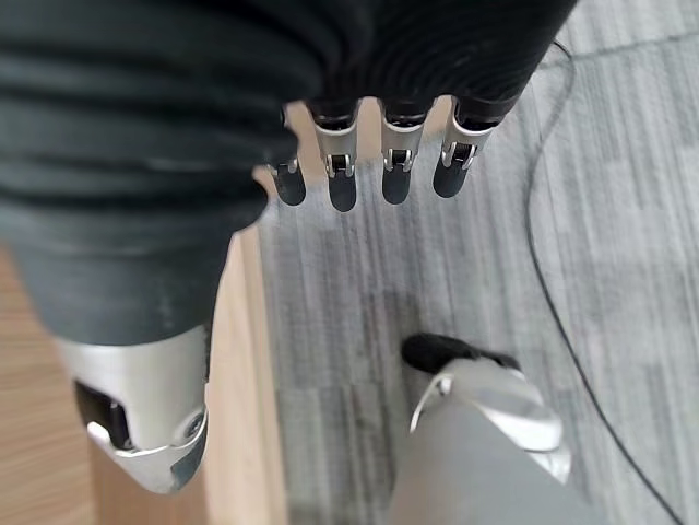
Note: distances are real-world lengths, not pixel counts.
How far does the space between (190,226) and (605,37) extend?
802mm

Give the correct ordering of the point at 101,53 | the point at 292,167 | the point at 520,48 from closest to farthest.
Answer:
the point at 101,53 → the point at 520,48 → the point at 292,167

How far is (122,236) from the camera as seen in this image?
0.148ft

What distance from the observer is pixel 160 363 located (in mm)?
61

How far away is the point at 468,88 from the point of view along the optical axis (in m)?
0.082

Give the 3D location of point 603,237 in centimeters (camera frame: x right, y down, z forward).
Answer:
(42.7, -6.3, 54.2)

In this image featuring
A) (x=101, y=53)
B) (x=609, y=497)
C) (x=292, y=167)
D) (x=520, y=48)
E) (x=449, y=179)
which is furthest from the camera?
(x=609, y=497)

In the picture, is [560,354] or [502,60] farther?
[560,354]

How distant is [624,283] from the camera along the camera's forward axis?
1.740 feet

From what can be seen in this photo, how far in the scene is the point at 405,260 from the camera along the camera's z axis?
0.613m

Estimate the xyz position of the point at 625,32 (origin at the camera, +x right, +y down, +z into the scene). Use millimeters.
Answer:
(485, -405, 558)

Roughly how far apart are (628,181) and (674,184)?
0.064 meters

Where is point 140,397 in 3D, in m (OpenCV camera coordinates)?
(-0.036, 0.023, 0.065)

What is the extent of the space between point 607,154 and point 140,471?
2.351 feet

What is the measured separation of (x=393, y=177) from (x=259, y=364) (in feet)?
1.634

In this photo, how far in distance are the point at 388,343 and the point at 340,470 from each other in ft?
0.780

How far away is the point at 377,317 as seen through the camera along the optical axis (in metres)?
0.616

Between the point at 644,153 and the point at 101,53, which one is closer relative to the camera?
the point at 101,53

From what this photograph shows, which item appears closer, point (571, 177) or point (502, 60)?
point (502, 60)

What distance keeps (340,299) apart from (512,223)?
1.049ft

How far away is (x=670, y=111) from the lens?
53.3 centimetres

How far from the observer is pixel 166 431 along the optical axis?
0.254 feet

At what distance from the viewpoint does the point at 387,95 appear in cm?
8.4
